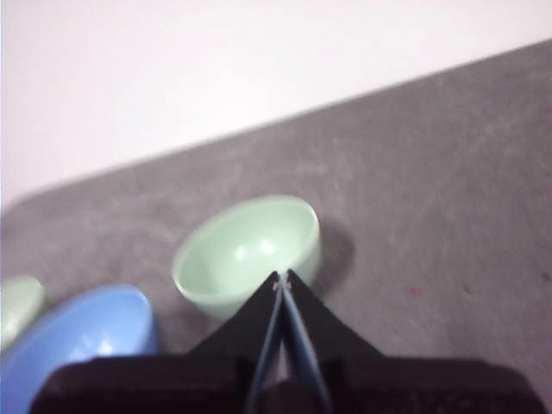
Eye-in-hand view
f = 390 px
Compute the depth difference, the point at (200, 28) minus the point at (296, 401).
~61.5 cm

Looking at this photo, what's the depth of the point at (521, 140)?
~42.0 cm

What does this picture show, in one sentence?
It shows a dark gripper in front of a few pale green and blue bowl-like items on a grey surface.

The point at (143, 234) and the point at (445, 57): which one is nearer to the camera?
the point at (143, 234)

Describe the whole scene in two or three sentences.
A dark gripper reaches in from the bottom of the view over a flat grey surface. A pale green bowl sits near the middle, with a blue bowl and part of another pale green item at the left. The background beyond the surface is plain and white.

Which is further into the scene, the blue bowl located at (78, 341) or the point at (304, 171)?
the point at (304, 171)

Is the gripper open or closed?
It looks closed.

